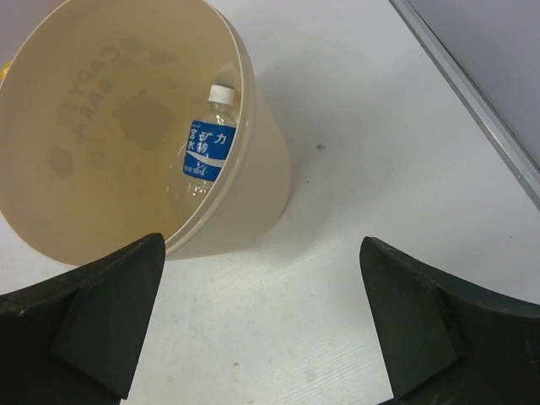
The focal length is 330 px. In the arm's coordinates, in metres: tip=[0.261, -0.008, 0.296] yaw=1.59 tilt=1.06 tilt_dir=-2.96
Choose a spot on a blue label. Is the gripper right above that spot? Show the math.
Blue label: pixel (211, 139)
Spot straight below the gripper: (326, 253)
Error right in the image ≈ -0.121 m
Error up in the image ≈ 0.129 m
Image right, in the arm's axes = (cos(yaw), sin(yaw)) = (cos(1.59), sin(1.59)) = (-0.019, 1.000)
Image up, in the arm's axes = (-sin(yaw), cos(yaw)) = (-1.000, -0.019)
Move = error right * image right + error up * image up = -0.121 * (-0.019, 1.000) + 0.129 * (-1.000, -0.019) = (-0.127, -0.123) m
New position = tip + move = (0.261, -0.008) + (-0.127, -0.123) = (0.134, -0.131) m
Distance to move = sqrt((-0.127)^2 + (-0.123)^2) = 0.177 m
Lined up (within 0.02 m)? 0.177 >= 0.02, so no
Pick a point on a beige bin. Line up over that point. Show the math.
Beige bin: pixel (104, 90)
Spot straight below the gripper: (326, 253)
Error right in the image ≈ -0.220 m
Error up in the image ≈ 0.172 m
Image right, in the arm's axes = (cos(yaw), sin(yaw)) = (cos(1.59), sin(1.59)) = (-0.019, 1.000)
Image up, in the arm's axes = (-sin(yaw), cos(yaw)) = (-1.000, -0.019)
Move = error right * image right + error up * image up = -0.220 * (-0.019, 1.000) + 0.172 * (-1.000, -0.019) = (-0.168, -0.223) m
New position = tip + move = (0.261, -0.008) + (-0.168, -0.223) = (0.093, -0.231) m
Distance to move = sqrt((-0.168)^2 + (-0.223)^2) = 0.279 m
Lined up already (within 0.02 m)? 0.279 >= 0.02, so no
